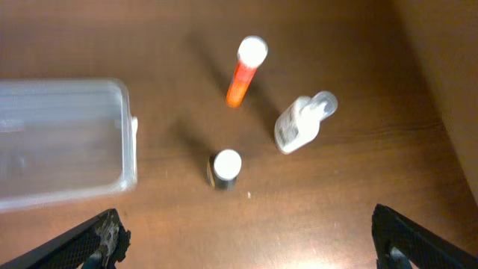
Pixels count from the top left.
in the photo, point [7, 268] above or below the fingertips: below
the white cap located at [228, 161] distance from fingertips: 0.18 m
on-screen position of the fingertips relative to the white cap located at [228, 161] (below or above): below
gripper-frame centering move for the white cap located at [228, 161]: 0.01 m to the left, 0.07 m down
